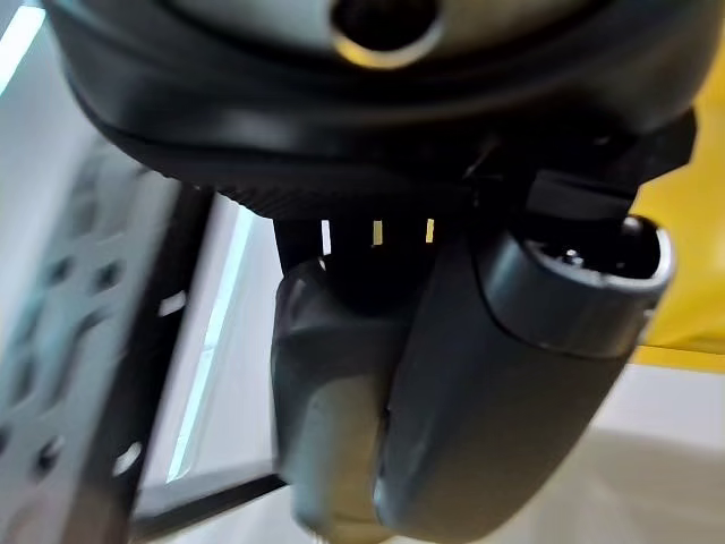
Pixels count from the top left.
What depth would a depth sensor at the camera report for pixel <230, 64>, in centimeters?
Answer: 4.3 cm
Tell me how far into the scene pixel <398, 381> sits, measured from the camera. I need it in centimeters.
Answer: 7.6 cm
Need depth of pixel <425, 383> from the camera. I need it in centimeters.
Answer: 6.9 cm
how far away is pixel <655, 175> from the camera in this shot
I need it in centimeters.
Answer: 6.1 cm
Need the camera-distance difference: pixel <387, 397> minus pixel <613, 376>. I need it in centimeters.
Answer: 2.2 cm
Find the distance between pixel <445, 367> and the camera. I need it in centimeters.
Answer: 6.5 cm
